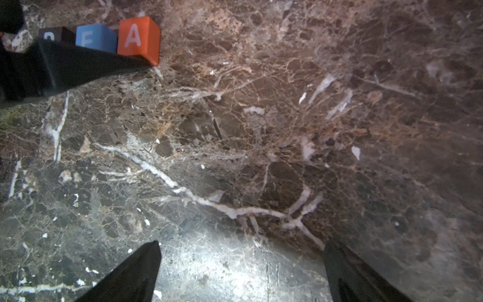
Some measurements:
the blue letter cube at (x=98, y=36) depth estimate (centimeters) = 15
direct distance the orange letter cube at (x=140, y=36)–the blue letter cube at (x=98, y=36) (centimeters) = 4
